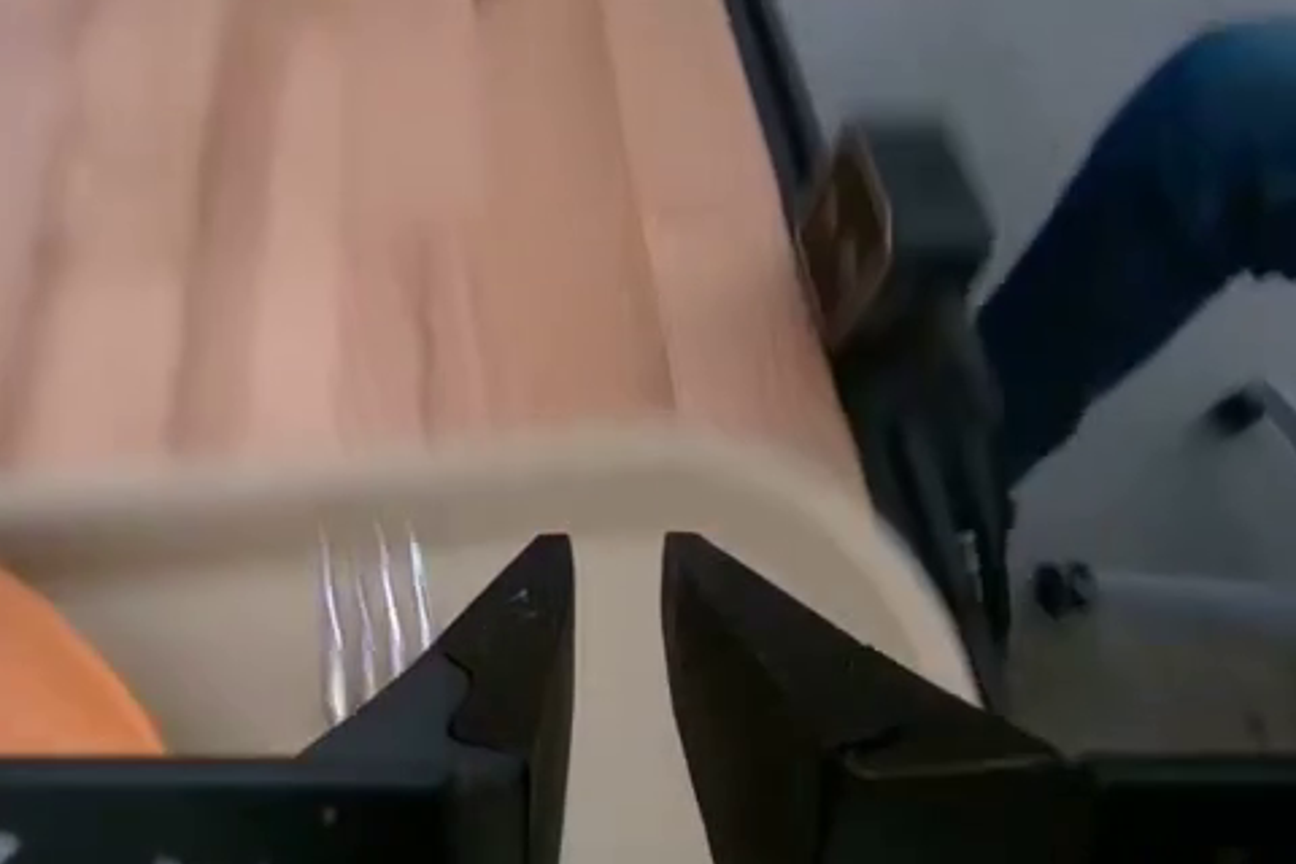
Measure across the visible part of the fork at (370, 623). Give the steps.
Actual span: about 2.6 cm
Endpoints: (323, 624), (431, 622)
Span in the image = sqrt((431 - 323)^2 + (624 - 622)^2) = 108 px
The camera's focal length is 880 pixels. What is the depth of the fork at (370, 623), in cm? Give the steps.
Depth = focal length * actual span / span in the image = 880 * 2.6 / 108 = 21.2 cm
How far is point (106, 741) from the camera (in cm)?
17.1
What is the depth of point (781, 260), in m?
0.264
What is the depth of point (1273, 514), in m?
1.007
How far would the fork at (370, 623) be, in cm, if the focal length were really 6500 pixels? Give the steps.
Depth = focal length * actual span / span in the image = 6500 * 2.6 / 108 = 156.5 cm
